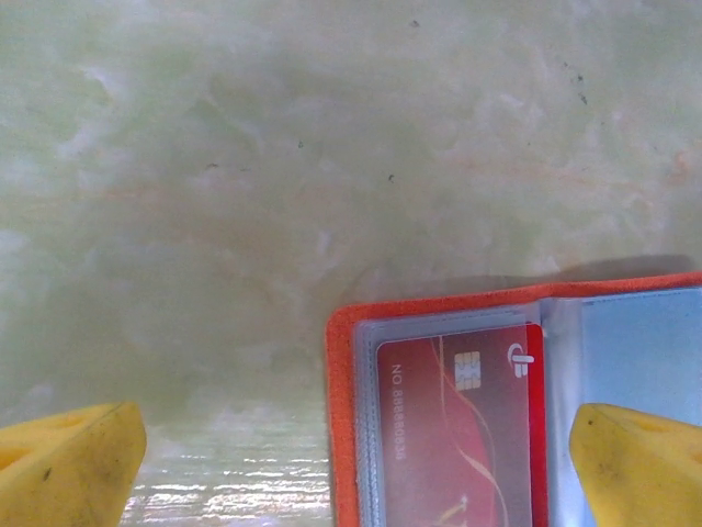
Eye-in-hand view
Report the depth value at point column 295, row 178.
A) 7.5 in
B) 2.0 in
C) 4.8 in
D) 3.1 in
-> C) 4.8 in
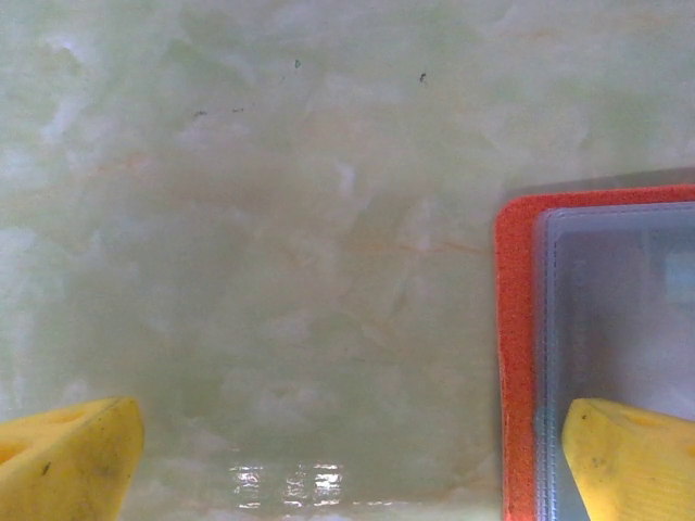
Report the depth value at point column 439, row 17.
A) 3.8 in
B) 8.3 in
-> A) 3.8 in
